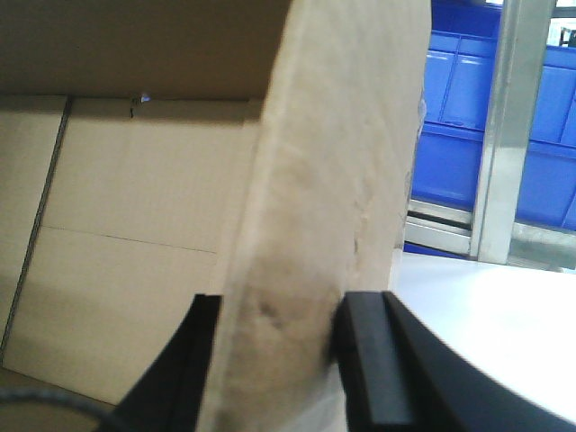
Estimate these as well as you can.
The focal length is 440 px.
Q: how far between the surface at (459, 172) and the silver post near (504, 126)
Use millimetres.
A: 121 millimetres or so.
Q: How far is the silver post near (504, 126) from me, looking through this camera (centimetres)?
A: I'd estimate 72.2 centimetres.
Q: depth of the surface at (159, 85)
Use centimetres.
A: Roughly 37.8 centimetres from the viewpoint.
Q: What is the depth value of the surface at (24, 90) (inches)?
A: That's 17.3 inches.
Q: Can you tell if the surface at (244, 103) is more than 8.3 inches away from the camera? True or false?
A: true
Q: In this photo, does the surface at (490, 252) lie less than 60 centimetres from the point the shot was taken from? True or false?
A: false
